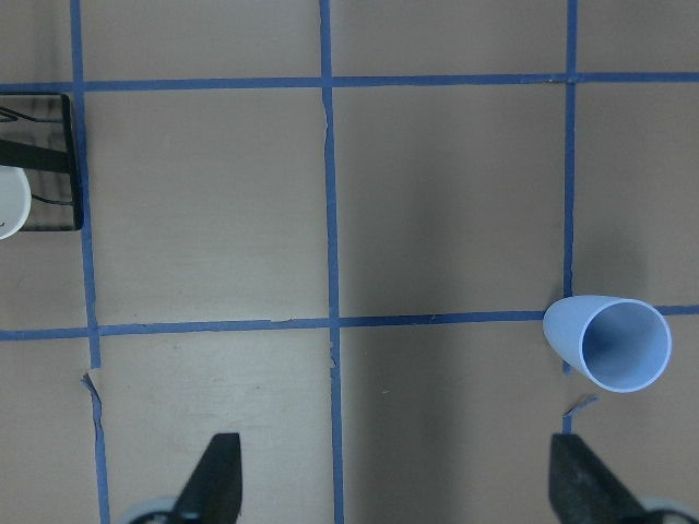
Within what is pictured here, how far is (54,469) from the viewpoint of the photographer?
51.7 centimetres

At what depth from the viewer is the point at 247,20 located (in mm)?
490

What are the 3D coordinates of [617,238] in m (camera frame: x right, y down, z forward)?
(0.271, -0.023, 0.520)

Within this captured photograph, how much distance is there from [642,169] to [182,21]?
482 millimetres

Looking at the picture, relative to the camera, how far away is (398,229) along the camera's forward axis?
1.679ft

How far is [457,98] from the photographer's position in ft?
1.65

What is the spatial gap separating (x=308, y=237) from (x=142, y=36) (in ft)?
0.82

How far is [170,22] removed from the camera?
488mm

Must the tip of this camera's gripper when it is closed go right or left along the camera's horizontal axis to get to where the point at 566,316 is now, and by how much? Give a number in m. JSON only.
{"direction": "right", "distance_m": 0.186}

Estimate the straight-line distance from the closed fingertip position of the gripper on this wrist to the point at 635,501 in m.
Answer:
0.07

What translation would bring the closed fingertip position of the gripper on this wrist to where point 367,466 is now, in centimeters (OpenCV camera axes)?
(0.2, 15.7, 36.8)

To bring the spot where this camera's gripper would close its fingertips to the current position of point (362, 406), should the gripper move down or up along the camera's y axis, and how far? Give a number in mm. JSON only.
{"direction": "down", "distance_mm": 92}

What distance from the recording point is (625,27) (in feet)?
1.65

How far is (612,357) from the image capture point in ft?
1.57

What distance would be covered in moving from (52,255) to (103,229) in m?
0.06

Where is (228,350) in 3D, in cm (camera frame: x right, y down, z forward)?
(-12.8, 9.1, 51.5)

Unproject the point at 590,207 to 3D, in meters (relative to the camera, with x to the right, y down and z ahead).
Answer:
(0.241, -0.055, 0.517)

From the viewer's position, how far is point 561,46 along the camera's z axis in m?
0.50

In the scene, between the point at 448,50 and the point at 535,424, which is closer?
the point at 448,50

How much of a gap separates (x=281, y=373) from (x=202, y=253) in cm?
14.6

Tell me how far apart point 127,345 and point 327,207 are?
0.24 m

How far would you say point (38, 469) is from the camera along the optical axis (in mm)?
516

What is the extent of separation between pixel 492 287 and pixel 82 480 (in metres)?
0.47
